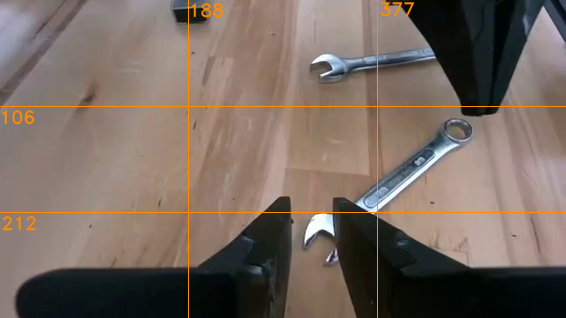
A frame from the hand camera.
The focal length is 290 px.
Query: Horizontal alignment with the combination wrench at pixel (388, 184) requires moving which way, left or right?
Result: right
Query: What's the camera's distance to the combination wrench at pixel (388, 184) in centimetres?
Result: 14.4
